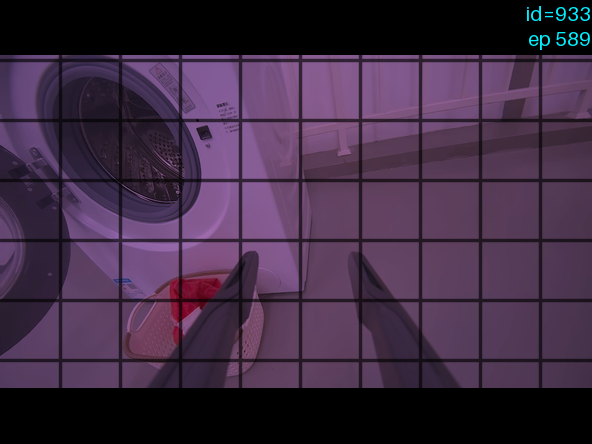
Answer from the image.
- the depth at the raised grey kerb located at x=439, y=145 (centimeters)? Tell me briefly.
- Depth: 105.3 centimeters.
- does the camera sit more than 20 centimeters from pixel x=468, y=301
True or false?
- true
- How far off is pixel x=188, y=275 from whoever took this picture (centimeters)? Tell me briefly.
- Its depth is about 61.8 centimeters.
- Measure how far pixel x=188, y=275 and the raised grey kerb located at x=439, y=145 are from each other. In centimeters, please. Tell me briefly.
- Close to 117.7 centimeters.
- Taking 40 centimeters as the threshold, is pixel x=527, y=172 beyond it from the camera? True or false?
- true
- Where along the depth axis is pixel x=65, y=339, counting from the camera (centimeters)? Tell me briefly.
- 70.7 centimeters or so.
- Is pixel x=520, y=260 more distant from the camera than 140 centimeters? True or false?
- false
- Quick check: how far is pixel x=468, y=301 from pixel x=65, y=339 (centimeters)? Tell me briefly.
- That's roughly 120.1 centimeters.
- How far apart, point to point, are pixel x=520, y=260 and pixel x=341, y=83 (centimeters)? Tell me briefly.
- I'd say 98.4 centimeters.
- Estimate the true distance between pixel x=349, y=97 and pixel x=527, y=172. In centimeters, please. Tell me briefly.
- roughly 80.9 centimeters
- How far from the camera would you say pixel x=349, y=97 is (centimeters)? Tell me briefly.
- Maybe 113.0 centimeters.
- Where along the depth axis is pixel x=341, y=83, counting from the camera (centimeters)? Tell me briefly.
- I'd estimate 107.9 centimeters.
